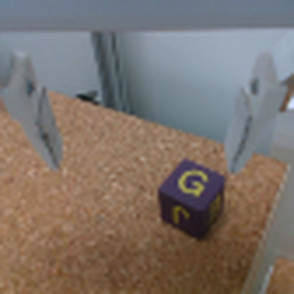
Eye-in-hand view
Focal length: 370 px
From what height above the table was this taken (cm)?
It's 23.0 cm up.
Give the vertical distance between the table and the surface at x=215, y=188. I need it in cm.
Its height is 3.5 cm.
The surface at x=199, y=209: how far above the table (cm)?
It's 3.5 cm up.
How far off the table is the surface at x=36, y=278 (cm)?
Its height is 0.0 cm.
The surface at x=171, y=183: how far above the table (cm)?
Its height is 3.6 cm.
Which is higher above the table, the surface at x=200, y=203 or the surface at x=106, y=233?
The surface at x=200, y=203 is higher.
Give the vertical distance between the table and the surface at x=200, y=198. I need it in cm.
Its height is 3.6 cm.
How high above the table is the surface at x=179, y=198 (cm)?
Its height is 3.6 cm.
